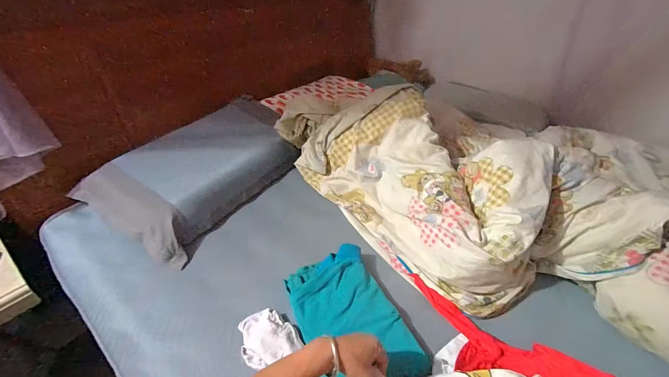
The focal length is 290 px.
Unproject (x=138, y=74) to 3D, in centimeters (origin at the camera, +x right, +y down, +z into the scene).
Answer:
(-67.9, -39.6, 100.9)

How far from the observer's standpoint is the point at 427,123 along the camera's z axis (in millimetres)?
887

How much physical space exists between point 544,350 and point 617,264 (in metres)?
0.295

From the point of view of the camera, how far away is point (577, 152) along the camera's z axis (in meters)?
1.088

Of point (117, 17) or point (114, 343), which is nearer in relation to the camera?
point (114, 343)

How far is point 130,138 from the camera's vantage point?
39.62 inches

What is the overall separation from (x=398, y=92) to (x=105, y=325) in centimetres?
97.5

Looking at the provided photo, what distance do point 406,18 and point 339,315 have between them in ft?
5.412

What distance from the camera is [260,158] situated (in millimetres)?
993

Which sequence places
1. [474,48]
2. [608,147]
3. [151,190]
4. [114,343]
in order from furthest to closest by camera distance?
[474,48] > [608,147] > [151,190] > [114,343]

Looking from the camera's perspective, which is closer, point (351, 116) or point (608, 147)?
point (351, 116)

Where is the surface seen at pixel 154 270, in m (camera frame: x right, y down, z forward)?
(-0.433, 0.197, 0.701)

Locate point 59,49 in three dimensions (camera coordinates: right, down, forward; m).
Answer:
(-0.739, -0.372, 0.783)

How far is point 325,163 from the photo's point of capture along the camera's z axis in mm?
962

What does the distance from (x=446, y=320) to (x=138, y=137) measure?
1.140m

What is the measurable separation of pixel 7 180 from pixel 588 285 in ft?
5.012

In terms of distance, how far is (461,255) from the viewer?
26.77 inches

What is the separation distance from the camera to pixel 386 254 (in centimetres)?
81.0

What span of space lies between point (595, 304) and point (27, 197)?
4.838ft

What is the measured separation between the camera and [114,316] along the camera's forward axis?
24.96 inches

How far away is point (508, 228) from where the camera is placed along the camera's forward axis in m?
0.652

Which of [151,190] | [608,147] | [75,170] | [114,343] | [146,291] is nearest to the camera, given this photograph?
[114,343]

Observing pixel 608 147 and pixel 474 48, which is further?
pixel 474 48
